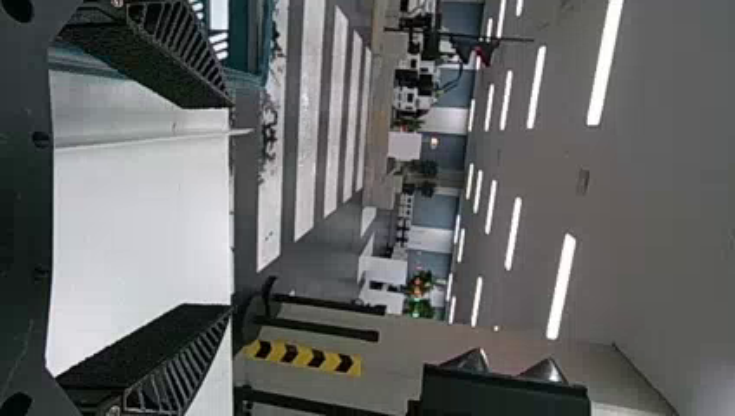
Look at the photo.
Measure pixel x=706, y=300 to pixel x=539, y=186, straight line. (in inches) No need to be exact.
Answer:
I'd say 132 inches.
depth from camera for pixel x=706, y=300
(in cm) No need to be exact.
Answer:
209 centimeters, roughly.
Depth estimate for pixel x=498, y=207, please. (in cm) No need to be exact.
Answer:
779 centimeters, roughly.
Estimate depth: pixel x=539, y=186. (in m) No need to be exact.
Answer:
It's roughly 5.29 meters from the lens.
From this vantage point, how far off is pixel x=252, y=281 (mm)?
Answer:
It's 2567 millimeters away.
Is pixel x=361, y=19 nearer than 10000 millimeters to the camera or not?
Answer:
yep
